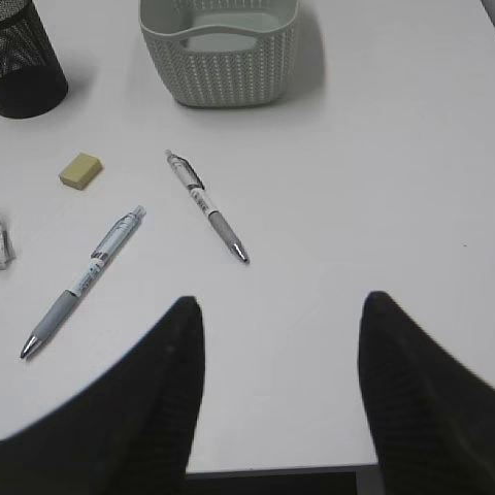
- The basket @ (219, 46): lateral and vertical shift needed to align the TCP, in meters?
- 0.052 m left, 0.032 m up.
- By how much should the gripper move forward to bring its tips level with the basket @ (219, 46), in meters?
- ~0.402 m.
